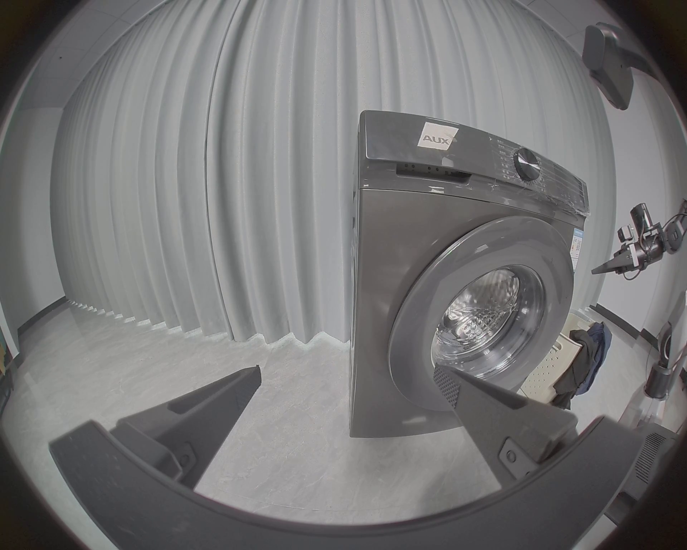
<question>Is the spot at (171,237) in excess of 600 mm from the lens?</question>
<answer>Yes</answer>
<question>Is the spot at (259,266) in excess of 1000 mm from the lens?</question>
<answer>No</answer>
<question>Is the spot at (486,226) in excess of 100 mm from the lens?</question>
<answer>Yes</answer>
